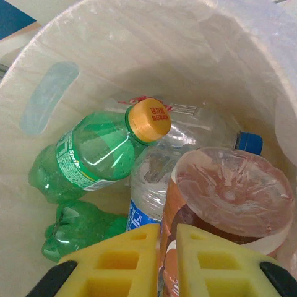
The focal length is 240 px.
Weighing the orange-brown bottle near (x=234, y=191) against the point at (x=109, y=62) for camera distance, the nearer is the orange-brown bottle near (x=234, y=191).
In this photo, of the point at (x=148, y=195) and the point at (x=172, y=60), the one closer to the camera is the point at (x=148, y=195).
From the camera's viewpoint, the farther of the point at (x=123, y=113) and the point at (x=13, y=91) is the point at (x=13, y=91).
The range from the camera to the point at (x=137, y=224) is 183 millimeters.
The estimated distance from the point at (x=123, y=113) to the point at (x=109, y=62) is 72 millimeters.
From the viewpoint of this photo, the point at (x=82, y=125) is 197 millimeters away.
